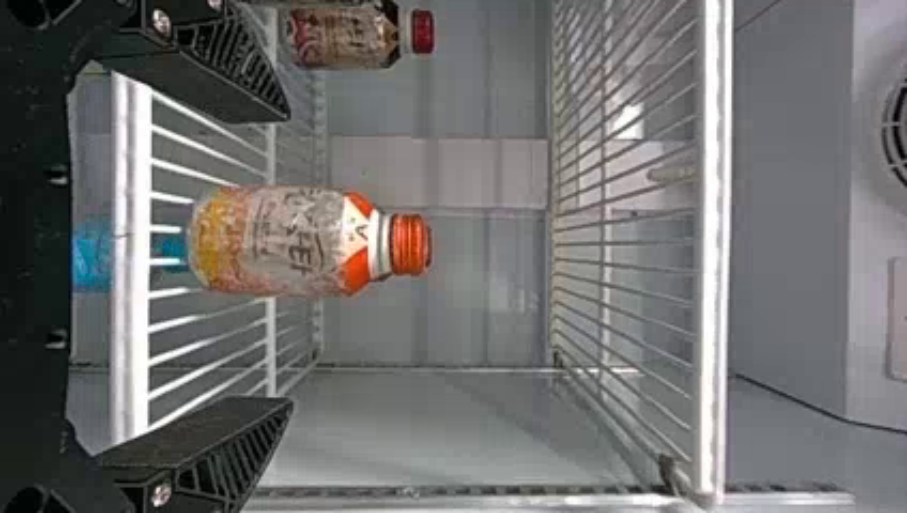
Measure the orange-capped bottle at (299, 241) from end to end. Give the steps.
True span ~ 13.6 cm
Opposite edges: (189, 241), (431, 241)
Span in pixels = 431 - 189 = 242 px
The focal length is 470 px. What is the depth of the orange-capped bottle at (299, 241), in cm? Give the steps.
Depth = focal length * true span / span in pixels = 470 * 13.6 / 242 = 26.4 cm
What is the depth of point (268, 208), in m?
0.259
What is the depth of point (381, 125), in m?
0.570
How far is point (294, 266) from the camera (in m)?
0.259
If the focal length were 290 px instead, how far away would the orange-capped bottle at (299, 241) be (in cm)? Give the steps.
Depth = focal length * true span / span in pixels = 290 * 13.6 / 242 = 16.3 cm
